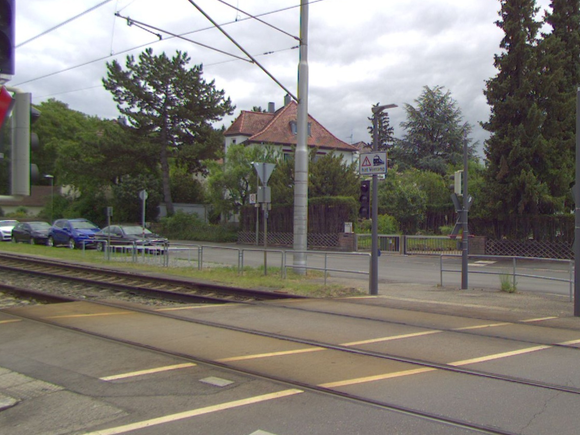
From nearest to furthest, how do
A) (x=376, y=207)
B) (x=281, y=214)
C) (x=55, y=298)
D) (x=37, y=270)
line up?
(x=55, y=298) → (x=37, y=270) → (x=281, y=214) → (x=376, y=207)

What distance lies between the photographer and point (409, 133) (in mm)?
48776

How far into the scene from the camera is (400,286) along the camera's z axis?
490 inches

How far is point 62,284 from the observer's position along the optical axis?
485 inches

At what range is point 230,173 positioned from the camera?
1400 inches

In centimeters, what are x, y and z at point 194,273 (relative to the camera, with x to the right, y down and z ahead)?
(-281, 161, 1595)

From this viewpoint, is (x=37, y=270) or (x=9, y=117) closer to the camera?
(x=9, y=117)

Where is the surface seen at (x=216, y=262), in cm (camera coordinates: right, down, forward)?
(-263, 159, 1929)

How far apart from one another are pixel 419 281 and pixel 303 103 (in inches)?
267

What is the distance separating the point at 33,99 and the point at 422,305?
77.1 m

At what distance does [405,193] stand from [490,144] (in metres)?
9.45

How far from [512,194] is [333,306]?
17423 mm

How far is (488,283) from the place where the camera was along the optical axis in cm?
1325

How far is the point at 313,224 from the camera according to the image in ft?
98.0

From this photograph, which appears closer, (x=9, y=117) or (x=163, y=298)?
(x=9, y=117)

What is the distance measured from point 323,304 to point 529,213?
16.3 m

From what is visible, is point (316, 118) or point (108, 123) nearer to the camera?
point (316, 118)

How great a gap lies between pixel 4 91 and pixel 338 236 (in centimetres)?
2430

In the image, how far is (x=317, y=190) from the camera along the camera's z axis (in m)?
31.4

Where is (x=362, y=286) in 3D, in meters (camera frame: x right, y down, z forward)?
(1.78, 1.63, 12.33)

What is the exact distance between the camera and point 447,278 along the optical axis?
14.8m

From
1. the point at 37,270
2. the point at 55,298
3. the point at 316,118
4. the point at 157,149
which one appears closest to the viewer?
the point at 55,298

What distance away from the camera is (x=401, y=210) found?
104ft
